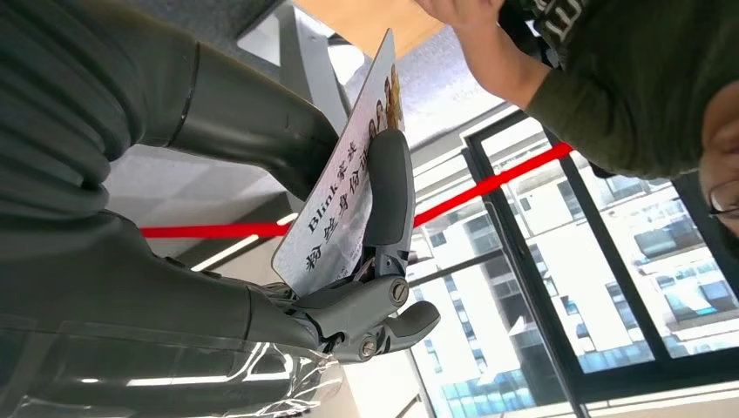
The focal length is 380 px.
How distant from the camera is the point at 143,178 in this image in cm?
218.6

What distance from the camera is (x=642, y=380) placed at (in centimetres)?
287.0

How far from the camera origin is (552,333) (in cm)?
317.2

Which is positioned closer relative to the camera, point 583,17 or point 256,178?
point 583,17

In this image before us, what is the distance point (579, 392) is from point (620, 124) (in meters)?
3.162

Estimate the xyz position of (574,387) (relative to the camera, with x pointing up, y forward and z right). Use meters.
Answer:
(-1.427, 3.062, 1.699)

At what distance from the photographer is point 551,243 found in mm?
3239

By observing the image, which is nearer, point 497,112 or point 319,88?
point 319,88

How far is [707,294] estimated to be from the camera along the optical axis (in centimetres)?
278.2

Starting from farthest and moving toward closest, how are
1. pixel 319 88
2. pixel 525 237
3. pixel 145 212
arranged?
pixel 525 237 → pixel 145 212 → pixel 319 88

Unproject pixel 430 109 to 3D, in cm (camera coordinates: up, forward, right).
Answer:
(77.0, 275.5, 45.9)

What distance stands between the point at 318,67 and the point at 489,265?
2.649m

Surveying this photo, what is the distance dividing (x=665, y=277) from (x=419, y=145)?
2222 millimetres

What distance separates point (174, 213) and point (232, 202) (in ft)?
1.417

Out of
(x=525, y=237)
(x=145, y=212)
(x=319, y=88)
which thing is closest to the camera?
(x=319, y=88)

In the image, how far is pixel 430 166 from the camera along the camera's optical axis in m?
3.575

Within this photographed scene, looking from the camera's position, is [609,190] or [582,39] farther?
[609,190]

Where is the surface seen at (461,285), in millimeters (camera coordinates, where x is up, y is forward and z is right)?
(-675, 3553, 880)

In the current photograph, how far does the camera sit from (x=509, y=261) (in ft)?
10.940

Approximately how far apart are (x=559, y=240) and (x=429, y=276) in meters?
1.206

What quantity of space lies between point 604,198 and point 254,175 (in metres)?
2.784

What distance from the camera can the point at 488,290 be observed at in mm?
3452

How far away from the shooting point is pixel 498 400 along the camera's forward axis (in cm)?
343.6
